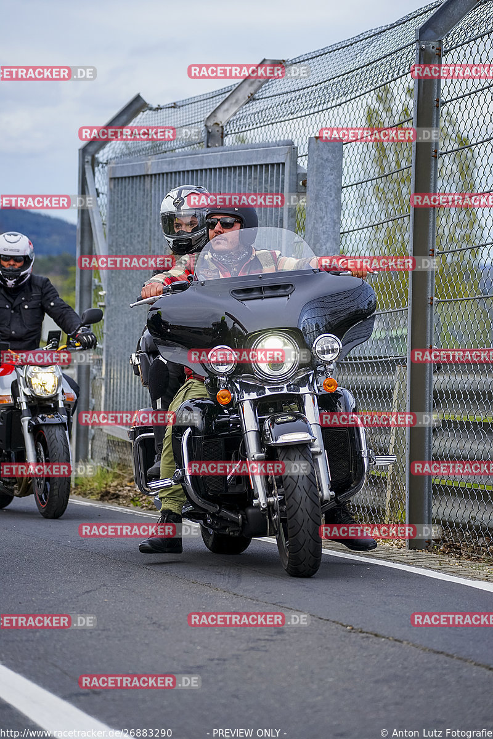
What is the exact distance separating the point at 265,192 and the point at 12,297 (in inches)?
93.2

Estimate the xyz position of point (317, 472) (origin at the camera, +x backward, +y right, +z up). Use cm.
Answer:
(-962, 31, -46)

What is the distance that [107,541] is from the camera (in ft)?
43.1

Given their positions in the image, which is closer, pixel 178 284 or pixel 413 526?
pixel 178 284

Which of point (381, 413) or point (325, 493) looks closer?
point (325, 493)

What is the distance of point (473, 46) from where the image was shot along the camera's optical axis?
12164mm

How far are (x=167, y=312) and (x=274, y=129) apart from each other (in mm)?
7401

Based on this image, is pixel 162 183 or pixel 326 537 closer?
pixel 326 537

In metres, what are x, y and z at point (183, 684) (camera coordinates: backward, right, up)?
(-6.44, -0.19, -0.94)

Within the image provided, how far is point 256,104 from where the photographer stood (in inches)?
727

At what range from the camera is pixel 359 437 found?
10.2 m

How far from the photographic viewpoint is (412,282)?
42.4 feet

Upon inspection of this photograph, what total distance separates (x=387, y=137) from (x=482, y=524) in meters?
3.22

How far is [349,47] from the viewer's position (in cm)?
1603

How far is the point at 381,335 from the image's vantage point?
47.1 ft

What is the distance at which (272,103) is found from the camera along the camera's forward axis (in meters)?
17.8

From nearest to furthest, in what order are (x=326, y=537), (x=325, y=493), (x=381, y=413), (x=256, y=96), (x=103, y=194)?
1. (x=325, y=493)
2. (x=326, y=537)
3. (x=381, y=413)
4. (x=256, y=96)
5. (x=103, y=194)

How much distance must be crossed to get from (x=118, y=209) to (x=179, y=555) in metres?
11.0

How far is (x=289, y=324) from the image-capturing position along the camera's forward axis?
9.75m

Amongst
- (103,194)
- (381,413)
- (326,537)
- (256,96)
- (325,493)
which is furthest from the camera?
(103,194)

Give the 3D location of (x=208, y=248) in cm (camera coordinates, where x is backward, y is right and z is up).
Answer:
(-1104, -19, 62)

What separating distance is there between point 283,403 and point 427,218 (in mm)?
3130

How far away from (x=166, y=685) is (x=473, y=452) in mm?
5915
